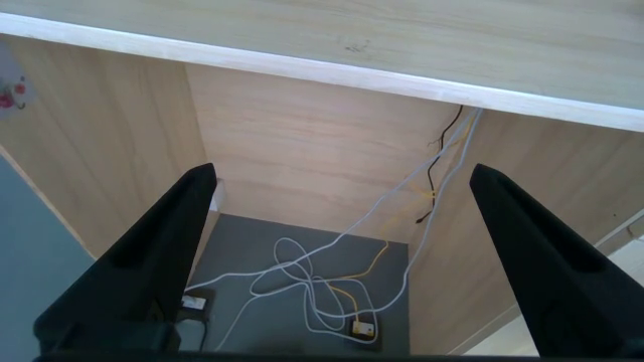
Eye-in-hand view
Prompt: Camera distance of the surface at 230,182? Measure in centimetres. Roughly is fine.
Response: 111cm

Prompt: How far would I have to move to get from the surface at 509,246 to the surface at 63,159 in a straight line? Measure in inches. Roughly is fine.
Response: 19in

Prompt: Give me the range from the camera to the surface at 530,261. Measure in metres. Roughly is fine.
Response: 0.09m

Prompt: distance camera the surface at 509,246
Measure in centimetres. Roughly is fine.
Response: 10cm

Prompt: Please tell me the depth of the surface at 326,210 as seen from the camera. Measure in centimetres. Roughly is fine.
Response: 116cm

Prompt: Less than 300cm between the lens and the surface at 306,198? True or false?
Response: True

